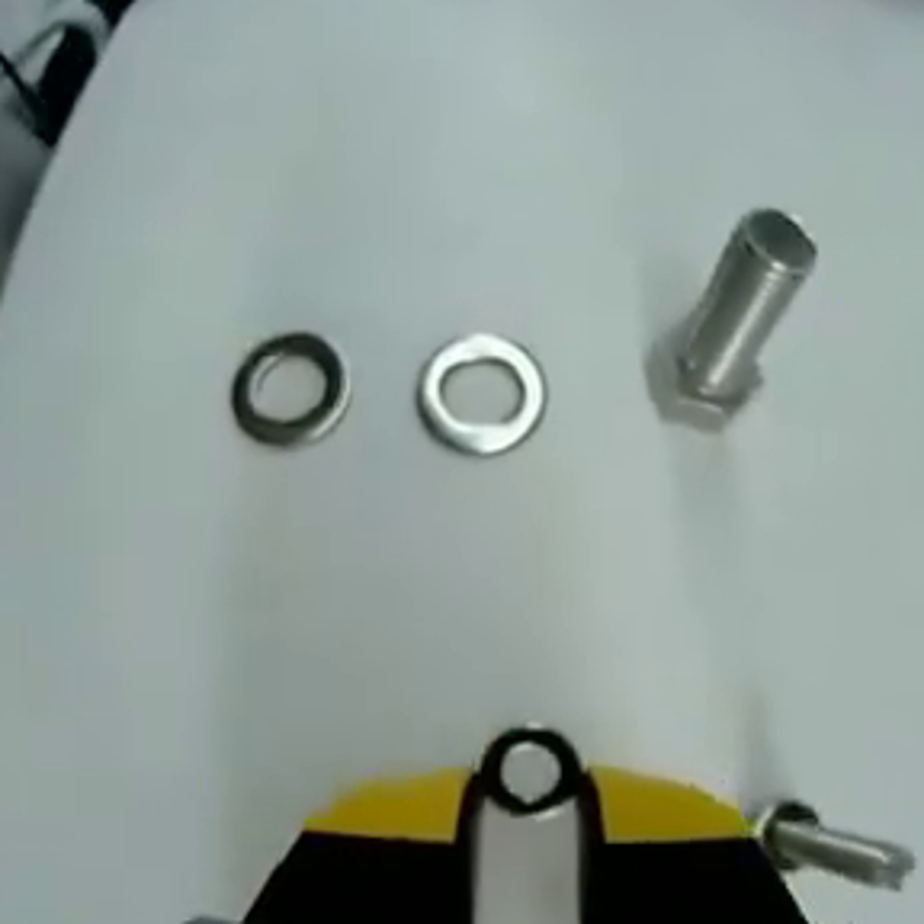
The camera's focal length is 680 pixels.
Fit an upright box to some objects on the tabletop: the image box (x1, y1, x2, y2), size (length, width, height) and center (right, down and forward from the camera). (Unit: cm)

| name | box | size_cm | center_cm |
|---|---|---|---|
| silver metal bolt | [648, 209, 818, 430] | [2.5, 2.1, 6.6] | [6.3, -3.2, 15.5] |

